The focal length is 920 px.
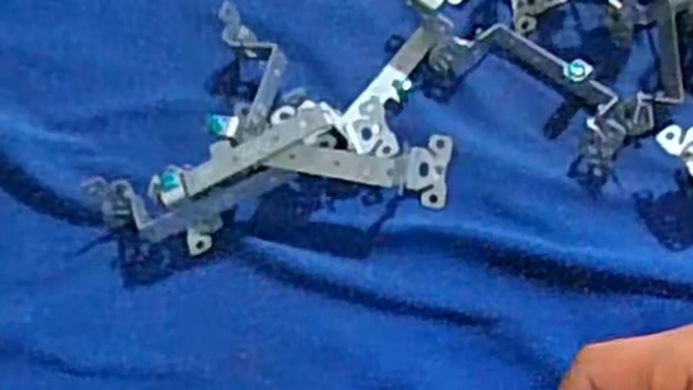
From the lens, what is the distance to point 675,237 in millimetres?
385

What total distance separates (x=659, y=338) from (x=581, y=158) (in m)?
0.13

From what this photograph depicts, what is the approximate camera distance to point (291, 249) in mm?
431

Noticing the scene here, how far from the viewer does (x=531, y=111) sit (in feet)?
1.40

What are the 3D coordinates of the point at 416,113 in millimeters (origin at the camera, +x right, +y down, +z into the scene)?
(34, -39, 441)

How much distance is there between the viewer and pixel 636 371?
30.5cm

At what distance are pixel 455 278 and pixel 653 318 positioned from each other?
88 mm

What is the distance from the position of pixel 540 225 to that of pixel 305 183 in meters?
0.11

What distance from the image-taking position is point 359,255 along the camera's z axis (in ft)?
1.39

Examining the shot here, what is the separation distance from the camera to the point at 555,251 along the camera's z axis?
0.40 meters

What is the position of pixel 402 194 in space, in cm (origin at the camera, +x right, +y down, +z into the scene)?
(2.6, 0.0, 42.5)

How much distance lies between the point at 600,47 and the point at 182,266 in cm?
22.1

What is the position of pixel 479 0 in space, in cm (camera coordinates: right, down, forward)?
(6.6, -9.7, 45.6)

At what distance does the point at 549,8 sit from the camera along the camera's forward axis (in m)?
0.45

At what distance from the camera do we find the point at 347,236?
0.43m

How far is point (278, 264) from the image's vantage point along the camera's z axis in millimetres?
430
